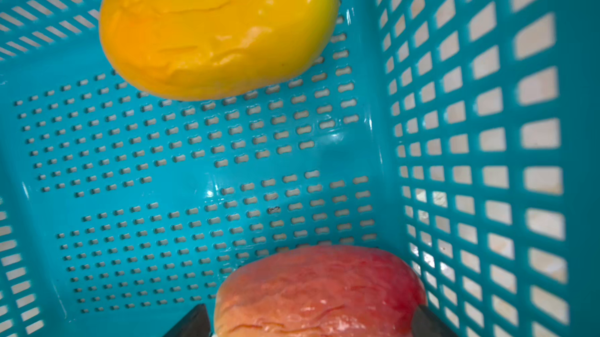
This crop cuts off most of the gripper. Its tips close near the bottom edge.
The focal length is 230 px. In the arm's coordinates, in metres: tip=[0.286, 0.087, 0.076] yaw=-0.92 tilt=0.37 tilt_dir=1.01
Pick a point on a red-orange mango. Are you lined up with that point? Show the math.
Red-orange mango: at (317, 299)
Where the gripper would land: (319, 306)
Gap right in the image ≈ 0.000 m
Gap up in the image ≈ 0.001 m
Image right, in the arm's axes = (cos(yaw), sin(yaw)) = (cos(-0.92), sin(-0.92)) = (0.606, -0.796)
Image up, in the arm's axes = (-sin(yaw), cos(yaw)) = (0.796, 0.606)
Move = gap right × image right + gap up × image up = 0.000 × (0.606, -0.796) + 0.001 × (0.796, 0.606) = (0.001, 0.001) m
New position = tip + move = (0.286, 0.087) + (0.001, 0.001) = (0.287, 0.088) m
Length of the move = √(0.001² + 0.001²) = 0.001 m
Lined up (within 0.02 m)? 0.001 < 0.02, so yes
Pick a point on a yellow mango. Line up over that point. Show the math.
Yellow mango: at (215, 45)
Where the gripper would land: (319, 306)
Gap right in the image ≈ -0.044 m
Gap up in the image ≈ 0.108 m
Image right, in the arm's axes = (cos(yaw), sin(yaw)) = (cos(-0.92), sin(-0.92)) = (0.606, -0.796)
Image up, in the arm's axes = (-sin(yaw), cos(yaw)) = (0.796, 0.606)
Move = gap right × image right + gap up × image up = -0.044 × (0.606, -0.796) + 0.108 × (0.796, 0.606) = (0.059, 0.100) m
New position = tip + move = (0.286, 0.087) + (0.059, 0.100) = (0.345, 0.187) m
Length of the move = √(0.059² + 0.100²) = 0.116 m
Lined up to begin with (within 0.02 m)? 0.116 ≥ 0.02, so no
